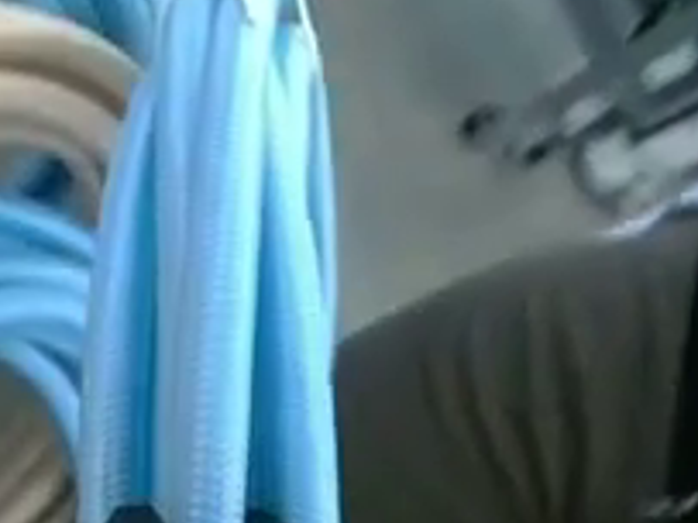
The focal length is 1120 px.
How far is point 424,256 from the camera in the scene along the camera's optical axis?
9.903 ft

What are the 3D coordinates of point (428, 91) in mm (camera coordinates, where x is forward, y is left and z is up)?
(3619, -221, 516)

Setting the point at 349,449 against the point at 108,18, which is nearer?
the point at 108,18

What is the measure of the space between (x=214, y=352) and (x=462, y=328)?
2.409 ft

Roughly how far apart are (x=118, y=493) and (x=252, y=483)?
1.3 centimetres

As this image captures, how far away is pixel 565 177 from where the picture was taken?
4.306 metres

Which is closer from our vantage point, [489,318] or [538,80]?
[489,318]

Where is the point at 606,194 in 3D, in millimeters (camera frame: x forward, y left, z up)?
(4303, -881, 227)

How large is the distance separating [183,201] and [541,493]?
2.296 feet

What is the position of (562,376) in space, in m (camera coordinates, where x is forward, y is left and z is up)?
(0.775, -0.134, -0.077)

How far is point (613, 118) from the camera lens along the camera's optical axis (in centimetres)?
416.2

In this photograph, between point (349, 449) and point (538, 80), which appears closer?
point (349, 449)

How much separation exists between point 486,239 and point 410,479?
2700 mm

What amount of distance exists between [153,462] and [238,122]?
0.105 feet

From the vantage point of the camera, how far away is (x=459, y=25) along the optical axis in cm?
398.5

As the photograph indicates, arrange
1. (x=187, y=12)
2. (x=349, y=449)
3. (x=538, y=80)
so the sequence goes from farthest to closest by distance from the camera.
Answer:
1. (x=538, y=80)
2. (x=349, y=449)
3. (x=187, y=12)

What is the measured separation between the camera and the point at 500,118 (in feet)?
12.946

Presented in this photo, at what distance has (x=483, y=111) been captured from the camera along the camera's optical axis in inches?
152.72

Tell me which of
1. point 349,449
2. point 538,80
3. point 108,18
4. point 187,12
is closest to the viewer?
point 187,12

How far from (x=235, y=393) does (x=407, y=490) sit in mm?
722

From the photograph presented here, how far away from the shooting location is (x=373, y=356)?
0.844 metres

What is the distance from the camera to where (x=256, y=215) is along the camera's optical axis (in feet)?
0.332

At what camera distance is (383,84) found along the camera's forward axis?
3.316 meters
